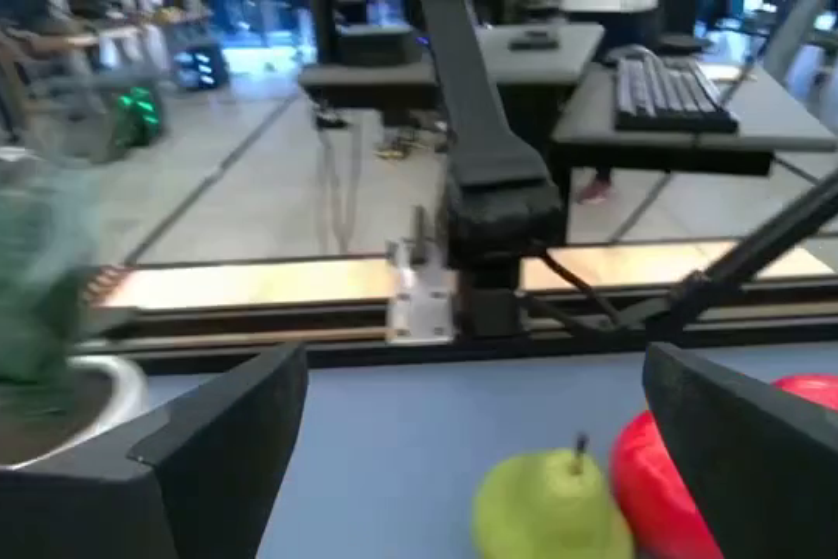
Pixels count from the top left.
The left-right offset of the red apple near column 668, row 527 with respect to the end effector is 0.105 metres right.
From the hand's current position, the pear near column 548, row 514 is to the right.
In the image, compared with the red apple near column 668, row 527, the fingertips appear higher.
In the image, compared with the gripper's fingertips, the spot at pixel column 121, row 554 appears lower.
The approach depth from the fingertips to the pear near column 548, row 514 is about 0.082 metres.
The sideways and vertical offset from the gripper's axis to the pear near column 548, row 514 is 0.045 metres right and 0.121 metres down.
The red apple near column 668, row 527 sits 0.238 metres from the camera.
